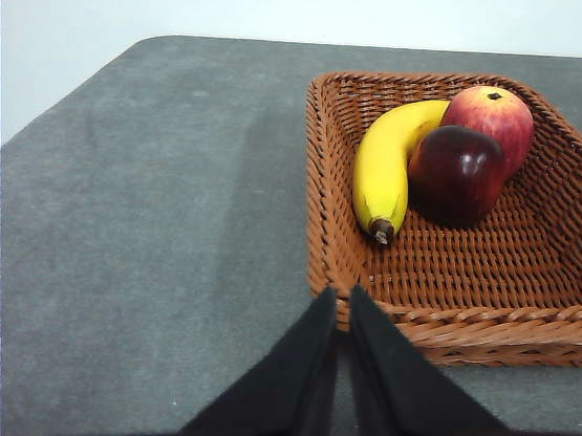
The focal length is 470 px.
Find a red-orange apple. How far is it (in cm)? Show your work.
Position in the image: (488, 109)
Edge pixels: (458, 93), (527, 151)
Apparent size = √((527 - 458)² + (151 - 93)²) = 90 px
True size ≈ 6.6 cm
Depth = focal length · true size / apparent size = 470 · 6.6 / 90 = 34.5 cm
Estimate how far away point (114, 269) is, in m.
0.291
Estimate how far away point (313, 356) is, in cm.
8.6
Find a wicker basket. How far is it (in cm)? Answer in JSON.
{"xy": [558, 280], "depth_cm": 28.9}
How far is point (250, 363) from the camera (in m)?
0.240
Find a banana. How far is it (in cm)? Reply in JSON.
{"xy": [394, 133], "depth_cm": 35.3}
